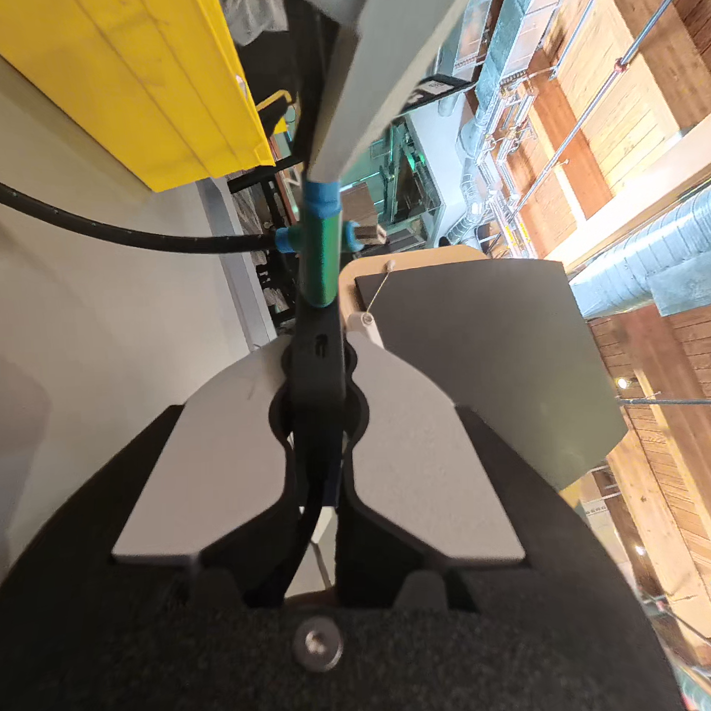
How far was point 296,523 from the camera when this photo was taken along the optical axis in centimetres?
7.6

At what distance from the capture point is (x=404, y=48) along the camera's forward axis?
6.5 centimetres

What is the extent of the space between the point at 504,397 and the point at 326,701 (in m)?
0.47

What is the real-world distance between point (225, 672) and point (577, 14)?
5057mm

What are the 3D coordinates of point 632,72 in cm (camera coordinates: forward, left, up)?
(305.0, -189.2, 196.1)

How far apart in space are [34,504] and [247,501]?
0.11 meters

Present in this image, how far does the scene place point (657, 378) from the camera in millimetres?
3872

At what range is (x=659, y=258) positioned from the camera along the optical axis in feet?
8.38

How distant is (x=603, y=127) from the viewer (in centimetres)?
388.0

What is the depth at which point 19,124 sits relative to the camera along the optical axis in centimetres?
18.4

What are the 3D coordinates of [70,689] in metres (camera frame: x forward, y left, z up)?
(0.041, 0.032, -0.038)

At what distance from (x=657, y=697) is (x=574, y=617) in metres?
0.01

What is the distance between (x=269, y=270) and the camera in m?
3.05

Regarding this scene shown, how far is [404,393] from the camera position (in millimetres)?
99

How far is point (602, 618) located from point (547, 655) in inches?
0.53

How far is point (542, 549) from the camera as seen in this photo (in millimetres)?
66

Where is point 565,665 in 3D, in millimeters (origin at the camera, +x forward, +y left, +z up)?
(50, -25, -37)

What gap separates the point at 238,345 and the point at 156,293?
15.0cm
